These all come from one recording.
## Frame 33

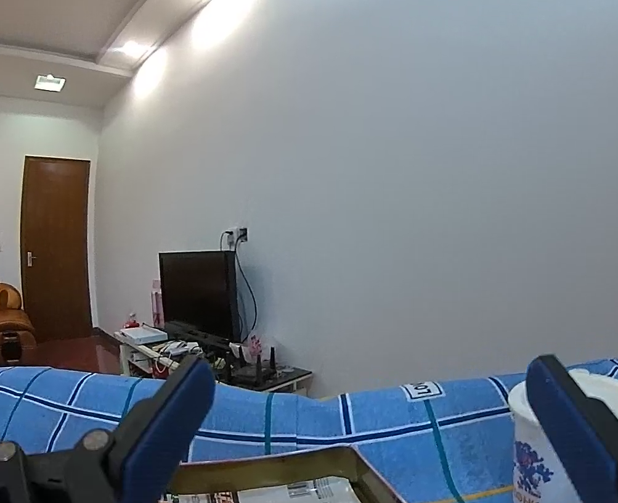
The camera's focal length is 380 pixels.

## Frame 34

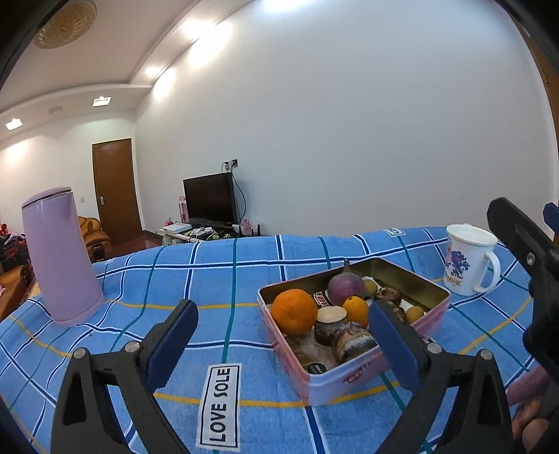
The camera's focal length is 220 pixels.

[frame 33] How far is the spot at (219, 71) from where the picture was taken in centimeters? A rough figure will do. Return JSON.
{"estimate_cm": 216}
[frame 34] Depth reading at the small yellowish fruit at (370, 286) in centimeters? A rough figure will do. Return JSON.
{"estimate_cm": 28}
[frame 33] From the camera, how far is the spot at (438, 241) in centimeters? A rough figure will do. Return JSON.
{"estimate_cm": 120}
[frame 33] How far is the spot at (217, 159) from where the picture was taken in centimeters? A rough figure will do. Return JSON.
{"estimate_cm": 211}
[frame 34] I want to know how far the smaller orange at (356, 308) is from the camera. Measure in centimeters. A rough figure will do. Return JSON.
{"estimate_cm": 22}
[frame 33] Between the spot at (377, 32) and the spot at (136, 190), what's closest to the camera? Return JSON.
{"estimate": "spot at (377, 32)"}
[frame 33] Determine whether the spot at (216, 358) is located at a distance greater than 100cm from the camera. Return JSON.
{"estimate": true}
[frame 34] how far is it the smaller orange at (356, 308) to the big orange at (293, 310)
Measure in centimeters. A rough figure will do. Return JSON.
{"estimate_cm": 7}
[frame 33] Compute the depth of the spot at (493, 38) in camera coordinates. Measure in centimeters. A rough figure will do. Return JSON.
{"estimate_cm": 102}
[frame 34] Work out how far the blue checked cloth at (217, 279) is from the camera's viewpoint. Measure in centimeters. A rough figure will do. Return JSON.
{"estimate_cm": 33}
